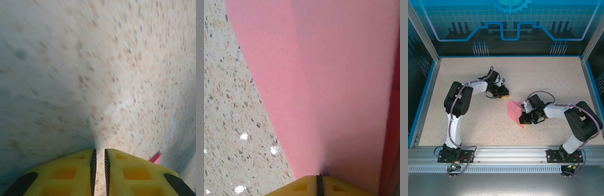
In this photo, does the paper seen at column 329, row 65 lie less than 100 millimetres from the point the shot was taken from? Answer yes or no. yes
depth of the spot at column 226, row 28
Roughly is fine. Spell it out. one hundred fourteen millimetres
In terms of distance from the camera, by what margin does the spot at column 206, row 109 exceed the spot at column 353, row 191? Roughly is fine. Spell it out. seventy-eight millimetres
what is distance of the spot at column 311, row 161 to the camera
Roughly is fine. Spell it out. ninety-three millimetres
